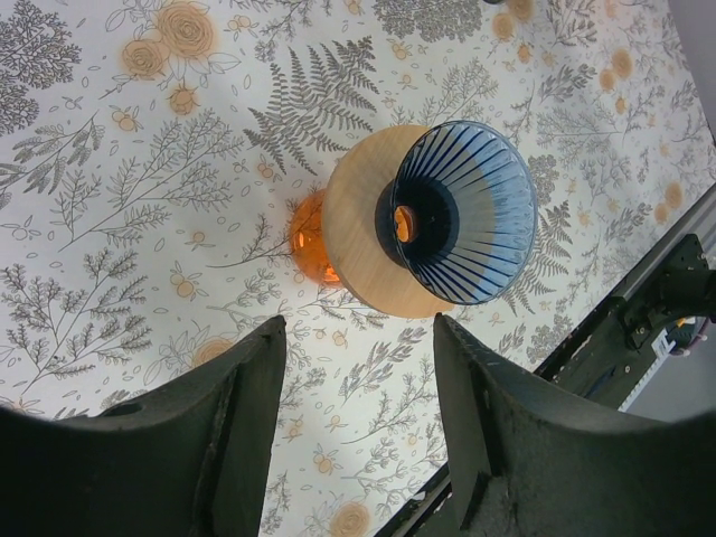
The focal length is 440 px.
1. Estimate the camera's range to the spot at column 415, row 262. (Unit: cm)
about 26.8 centimeters
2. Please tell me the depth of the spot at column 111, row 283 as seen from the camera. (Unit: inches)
about 12.7 inches
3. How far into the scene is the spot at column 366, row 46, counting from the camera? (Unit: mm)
about 410 millimeters
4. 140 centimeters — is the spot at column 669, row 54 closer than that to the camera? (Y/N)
Y
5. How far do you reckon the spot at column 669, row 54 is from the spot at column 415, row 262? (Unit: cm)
about 60.9 centimeters
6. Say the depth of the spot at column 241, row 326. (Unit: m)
about 0.365 meters
